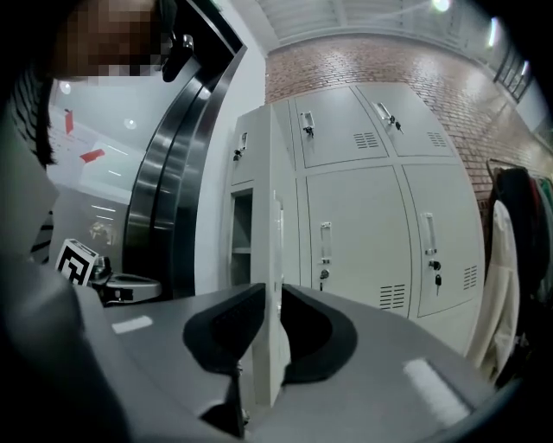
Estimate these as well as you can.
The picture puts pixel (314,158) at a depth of 14.9 inches.
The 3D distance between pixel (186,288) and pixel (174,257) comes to 3.9 inches.
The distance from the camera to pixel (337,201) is 12.9 inches.
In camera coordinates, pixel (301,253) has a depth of 13.3 inches.
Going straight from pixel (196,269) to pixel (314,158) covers 20.4 inches.
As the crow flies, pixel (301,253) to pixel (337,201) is 6.6 inches.
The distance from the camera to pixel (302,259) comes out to 13.1 inches.
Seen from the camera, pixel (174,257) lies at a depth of 11.7 inches.
